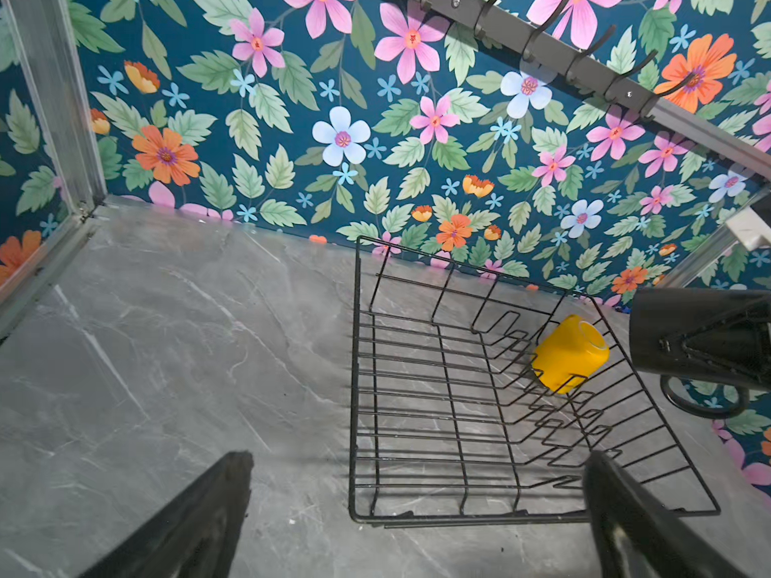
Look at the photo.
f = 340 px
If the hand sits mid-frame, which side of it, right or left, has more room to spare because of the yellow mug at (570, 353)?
Left
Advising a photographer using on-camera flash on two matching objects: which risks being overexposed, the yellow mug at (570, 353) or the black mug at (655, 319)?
The black mug
